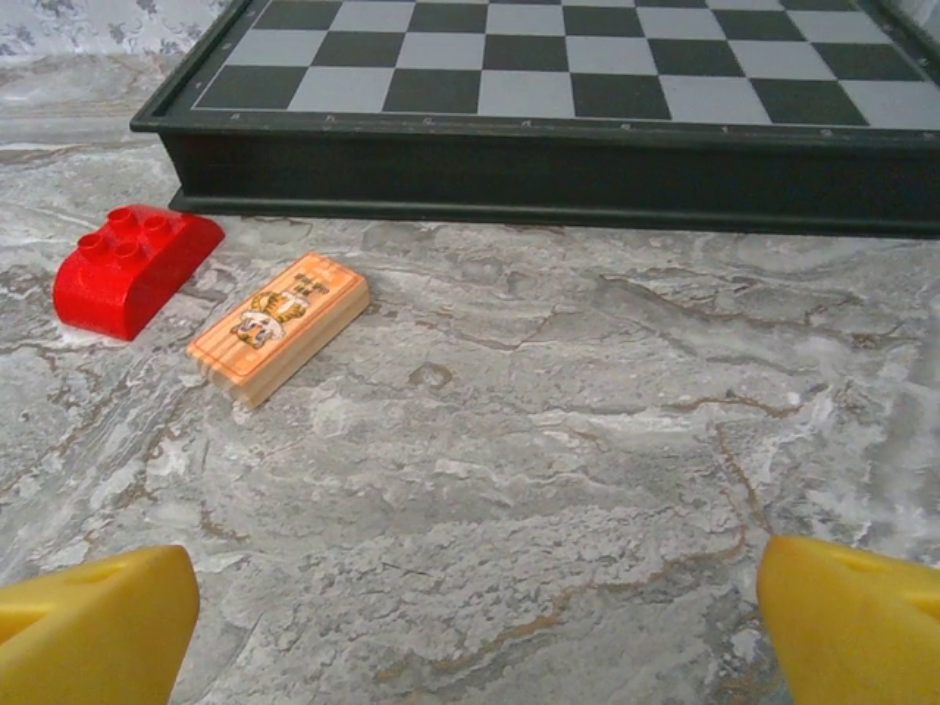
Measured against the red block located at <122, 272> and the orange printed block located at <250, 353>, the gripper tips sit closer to the orange printed block.
